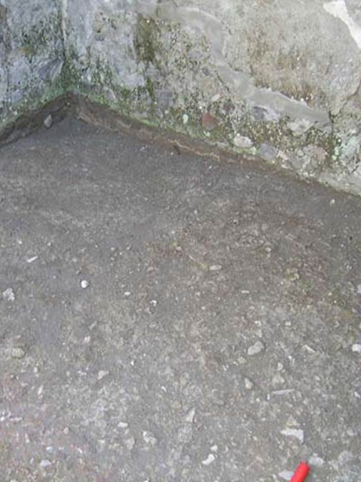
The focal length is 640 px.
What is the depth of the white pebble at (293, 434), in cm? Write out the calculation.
Endpoints: (281, 430), (304, 440)
True size ≈ 6.8 cm
Size in pixels = √((304 - 281)² + (440 - 430)²) = 25 px
Distance = focal length · true size / size in pixels = 640 · 6.8 / 25 = 174.1 cm
